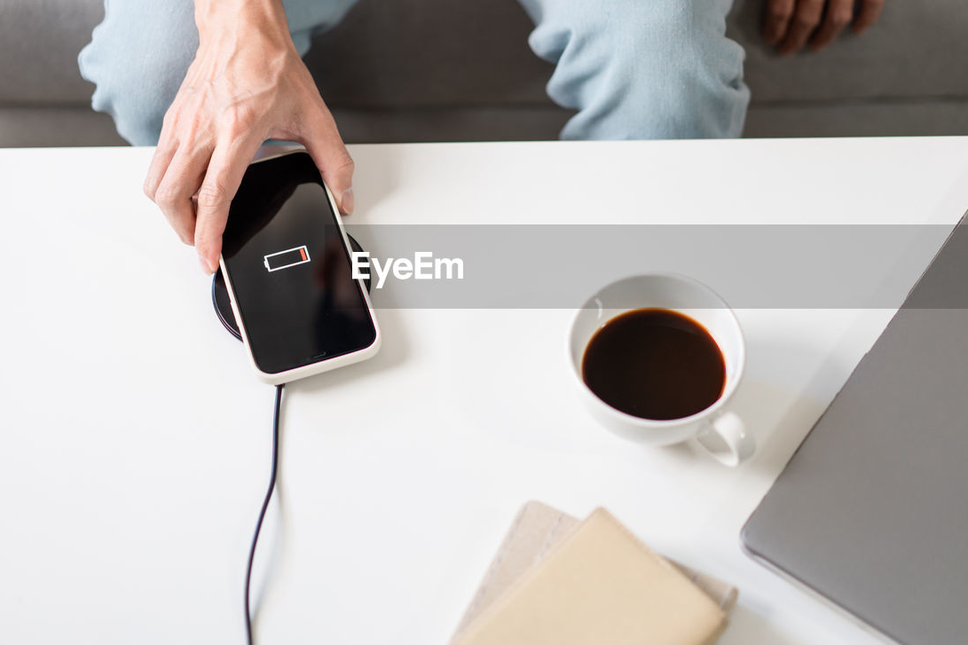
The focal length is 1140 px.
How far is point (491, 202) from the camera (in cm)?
72.7
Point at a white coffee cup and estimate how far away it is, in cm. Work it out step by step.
Position in the image: (702, 312)
Opposite edges: (616, 283), (736, 462)
Apparent size = √((736 − 616)² + (462 − 283)²) = 216 px
Actual size ≈ 11.7 cm
Distance = focal length × actual size ÷ apparent size = 1140 × 11.7 ÷ 216 = 61.8 cm
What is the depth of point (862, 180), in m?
0.731
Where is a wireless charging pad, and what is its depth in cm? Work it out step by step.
Position in the image: (225, 297)
Opposite edges: (215, 308), (364, 248)
Apparent size = √((364 − 215)² + (308 − 248)²) = 161 px
Actual size ≈ 9.6 cm
Distance = focal length × actual size ÷ apparent size = 1140 × 9.6 ÷ 161 = 68.0 cm
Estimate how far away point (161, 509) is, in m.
0.630
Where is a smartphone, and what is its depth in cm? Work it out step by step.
Position in the image: (295, 272)
Opposite edges: (267, 159), (317, 373)
Apparent size = √((317 − 267)² + (373 − 159)²) = 220 px
Actual size ≈ 13.1 cm
Distance = focal length × actual size ÷ apparent size = 1140 × 13.1 ÷ 220 = 67.9 cm
